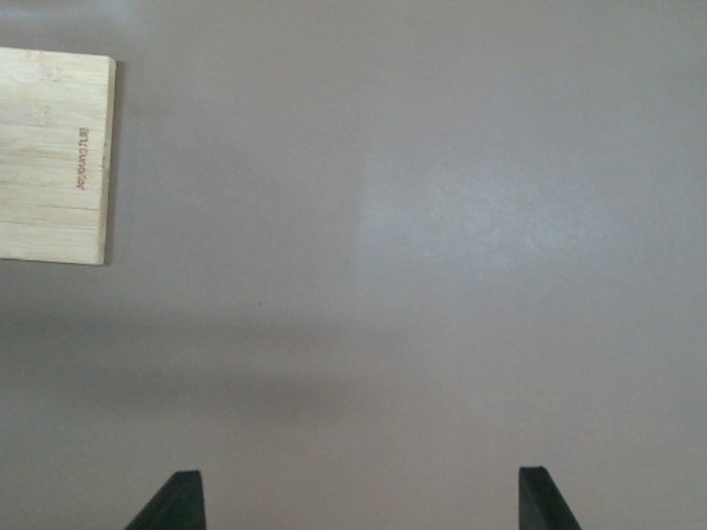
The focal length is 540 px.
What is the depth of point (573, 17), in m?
0.621
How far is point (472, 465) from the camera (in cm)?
63.7
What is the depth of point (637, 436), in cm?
63.7
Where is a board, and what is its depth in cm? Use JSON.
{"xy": [31, 110], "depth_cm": 60.1}
